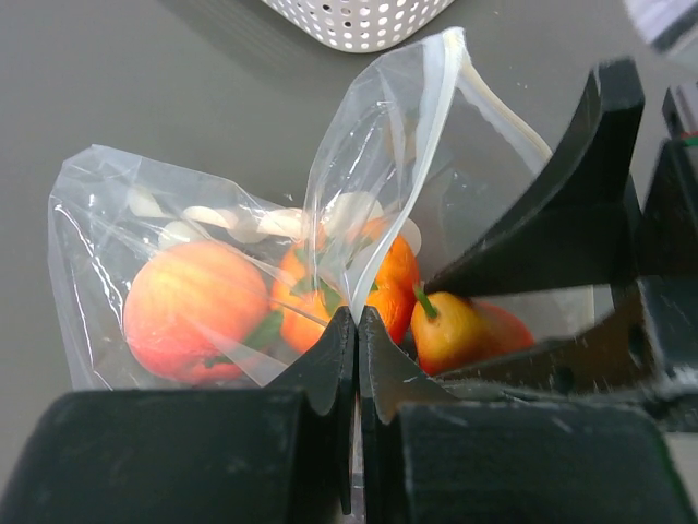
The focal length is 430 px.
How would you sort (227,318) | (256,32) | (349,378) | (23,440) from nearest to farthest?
(349,378) → (227,318) → (23,440) → (256,32)

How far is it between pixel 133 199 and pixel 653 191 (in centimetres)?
29.3

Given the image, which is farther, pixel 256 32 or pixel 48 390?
pixel 256 32

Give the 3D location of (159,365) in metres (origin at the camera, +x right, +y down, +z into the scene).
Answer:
(-0.094, 0.049, 0.204)

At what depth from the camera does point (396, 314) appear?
20.2 centimetres

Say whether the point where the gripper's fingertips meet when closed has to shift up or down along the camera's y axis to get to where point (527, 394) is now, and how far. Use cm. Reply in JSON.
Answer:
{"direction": "down", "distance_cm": 2.1}

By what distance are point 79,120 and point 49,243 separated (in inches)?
3.77

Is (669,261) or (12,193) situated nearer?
(669,261)

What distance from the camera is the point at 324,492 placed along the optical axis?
6.1 cm

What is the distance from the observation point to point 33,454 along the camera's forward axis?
0.032m

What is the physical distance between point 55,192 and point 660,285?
1.153 feet

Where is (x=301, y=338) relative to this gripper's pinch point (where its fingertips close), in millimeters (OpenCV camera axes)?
(-26, 17, 55)

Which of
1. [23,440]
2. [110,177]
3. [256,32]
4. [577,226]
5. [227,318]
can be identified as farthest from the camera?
[256,32]

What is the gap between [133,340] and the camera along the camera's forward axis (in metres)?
0.200

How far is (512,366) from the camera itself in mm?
137

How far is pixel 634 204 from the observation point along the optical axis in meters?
0.143

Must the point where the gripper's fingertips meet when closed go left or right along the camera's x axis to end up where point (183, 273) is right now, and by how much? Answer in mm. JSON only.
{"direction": "left", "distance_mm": 84}

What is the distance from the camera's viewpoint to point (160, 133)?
1.006ft

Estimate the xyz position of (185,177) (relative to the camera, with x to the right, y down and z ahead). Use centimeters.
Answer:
(-11.8, -5.9, 29.6)

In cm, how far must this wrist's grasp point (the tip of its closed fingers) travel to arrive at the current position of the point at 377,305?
5.3

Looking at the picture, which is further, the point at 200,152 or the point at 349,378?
the point at 200,152

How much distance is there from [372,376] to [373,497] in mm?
29

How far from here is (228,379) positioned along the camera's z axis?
0.700 ft

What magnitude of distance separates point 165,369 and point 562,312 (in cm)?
22.7

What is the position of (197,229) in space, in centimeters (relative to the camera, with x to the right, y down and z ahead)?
(-10.2, -2.1, 27.6)

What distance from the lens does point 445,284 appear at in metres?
0.193

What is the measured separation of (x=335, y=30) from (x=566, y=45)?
16.7 centimetres
